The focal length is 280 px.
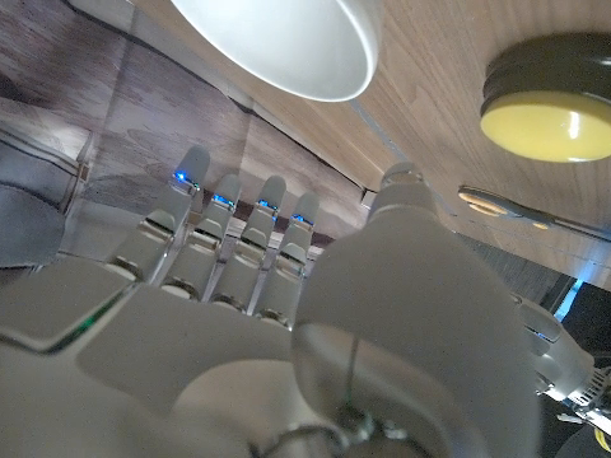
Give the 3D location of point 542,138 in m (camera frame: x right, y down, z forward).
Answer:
(0.144, -0.052, 0.199)

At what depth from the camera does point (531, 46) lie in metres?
0.19

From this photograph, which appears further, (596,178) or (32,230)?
(32,230)

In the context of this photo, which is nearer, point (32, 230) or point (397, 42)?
point (397, 42)

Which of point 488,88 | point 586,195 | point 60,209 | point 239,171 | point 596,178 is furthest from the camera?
point 239,171

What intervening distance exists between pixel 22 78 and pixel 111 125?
11.2cm

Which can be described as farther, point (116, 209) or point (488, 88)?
point (116, 209)

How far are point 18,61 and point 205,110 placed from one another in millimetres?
253

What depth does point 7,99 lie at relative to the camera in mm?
305

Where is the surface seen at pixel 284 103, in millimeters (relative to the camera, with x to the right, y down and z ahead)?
(-39, -200, 491)

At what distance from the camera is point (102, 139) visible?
1.330 ft

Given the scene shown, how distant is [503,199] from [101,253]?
1.985 ft

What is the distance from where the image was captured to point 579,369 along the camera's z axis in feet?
1.19

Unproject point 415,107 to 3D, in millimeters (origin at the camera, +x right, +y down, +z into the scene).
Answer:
(111, -117, 317)

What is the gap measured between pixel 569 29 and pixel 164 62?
47.1 cm

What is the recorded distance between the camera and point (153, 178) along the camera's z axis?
1.504 feet

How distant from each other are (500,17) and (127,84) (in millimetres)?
456

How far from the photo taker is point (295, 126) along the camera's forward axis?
1.907 ft

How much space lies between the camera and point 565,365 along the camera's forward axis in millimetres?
362

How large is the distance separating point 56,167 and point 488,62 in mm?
512

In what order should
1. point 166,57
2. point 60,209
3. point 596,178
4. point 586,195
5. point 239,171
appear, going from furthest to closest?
point 239,171 > point 166,57 > point 60,209 > point 586,195 > point 596,178

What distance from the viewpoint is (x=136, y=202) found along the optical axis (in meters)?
0.44

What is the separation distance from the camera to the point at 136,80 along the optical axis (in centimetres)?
41.1
